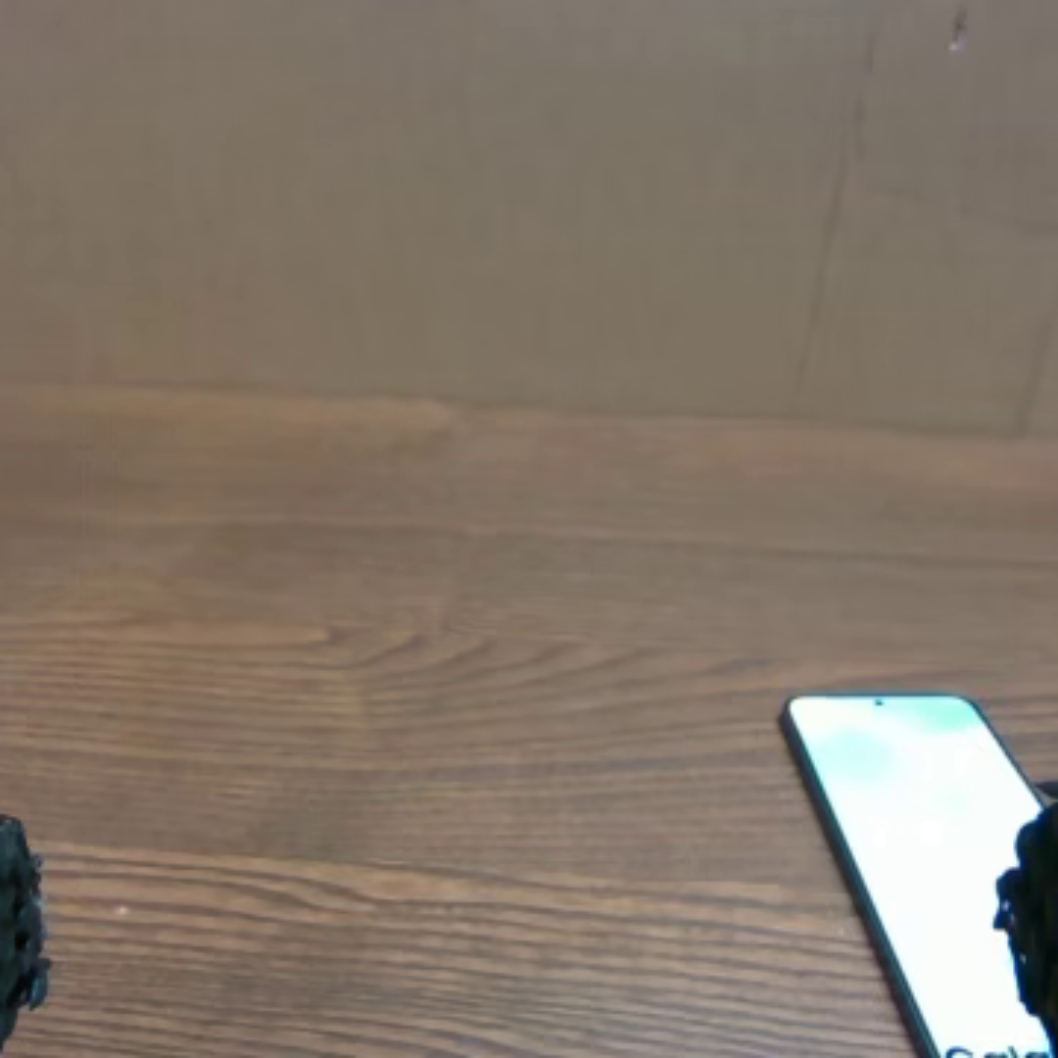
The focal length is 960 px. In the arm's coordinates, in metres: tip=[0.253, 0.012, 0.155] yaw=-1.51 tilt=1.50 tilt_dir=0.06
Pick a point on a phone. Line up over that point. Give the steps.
Phone: at (924, 794)
Where the gripper would land: below the picture
Offset right in the picture ≈ 0.154 m
Offset up in the picture ≈ 0.170 m
Picture right, in the arm's axes = (cos(yaw), sin(yaw)) = (cos(-1.51), sin(-1.51)) = (0.061, -0.998)
Picture up, in the arm's axes = (-sin(yaw), cos(yaw)) = (0.998, 0.061)
Move = offset right × picture right + offset up × picture up = 0.154 × (0.061, -0.998) + 0.170 × (0.998, 0.061) = (0.179, -0.143) m
Goal = tip + move = (0.253, 0.012) + (0.179, -0.143) = (0.432, -0.131) m
Distance to move = √(0.179² + (-0.143)²) = 0.229 m
Lined up before the move (within 0.02 m)? 0.229 ≥ 0.02, so no
